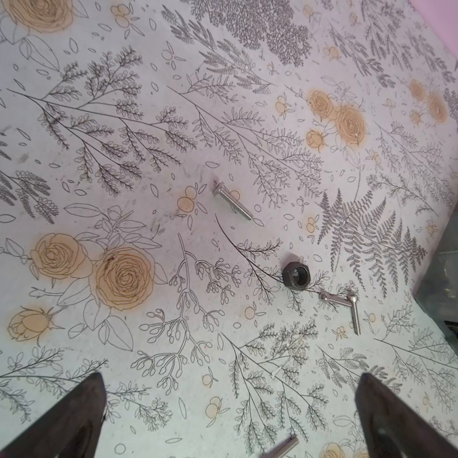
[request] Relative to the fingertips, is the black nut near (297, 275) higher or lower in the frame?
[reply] higher
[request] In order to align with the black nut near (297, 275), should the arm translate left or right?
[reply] right
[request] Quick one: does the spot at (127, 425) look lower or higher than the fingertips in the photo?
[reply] lower
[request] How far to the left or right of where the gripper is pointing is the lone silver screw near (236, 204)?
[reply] right: 0.1 cm
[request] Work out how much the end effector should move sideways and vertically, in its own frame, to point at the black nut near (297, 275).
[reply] right: 5.4 cm, then down: 4.1 cm
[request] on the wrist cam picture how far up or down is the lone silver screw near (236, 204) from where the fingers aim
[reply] up: 1.7 cm
